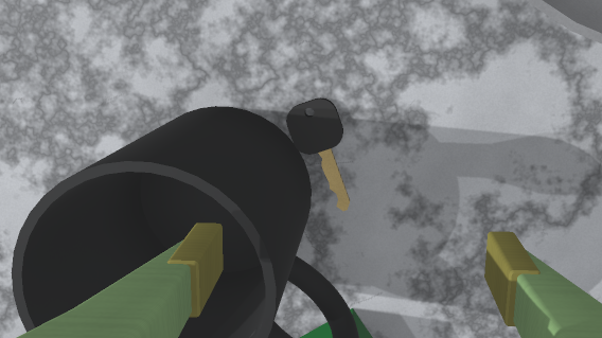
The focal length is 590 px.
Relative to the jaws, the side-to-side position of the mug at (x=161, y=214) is 3.3 inches to the left.
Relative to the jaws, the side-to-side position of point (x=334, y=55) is 0.4 inches to the left.
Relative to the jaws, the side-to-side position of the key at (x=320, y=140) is 0.6 inches to the left.
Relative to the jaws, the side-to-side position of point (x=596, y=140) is 3.9 inches to the right.
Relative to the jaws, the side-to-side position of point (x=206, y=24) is 2.4 inches to the left.
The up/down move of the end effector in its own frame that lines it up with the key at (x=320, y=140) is 0.3 inches up.
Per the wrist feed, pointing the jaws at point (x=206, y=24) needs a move up.
